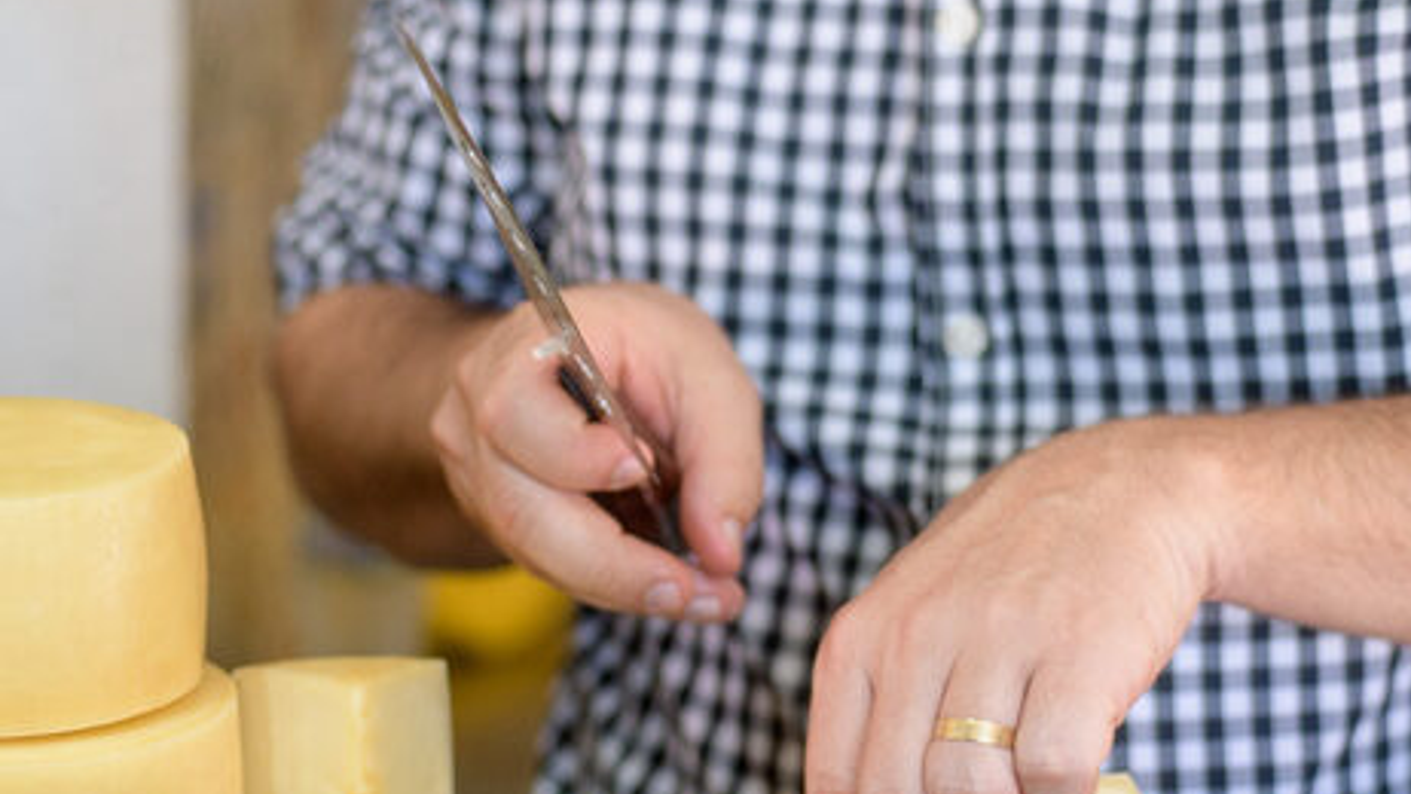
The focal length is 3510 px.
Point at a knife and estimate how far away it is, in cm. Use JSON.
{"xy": [569, 343], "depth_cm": 108.0}
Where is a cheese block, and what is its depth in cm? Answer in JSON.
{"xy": [343, 783], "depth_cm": 106.9}
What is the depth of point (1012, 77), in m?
1.241
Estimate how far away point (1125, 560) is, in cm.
102.9
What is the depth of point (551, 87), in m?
1.315
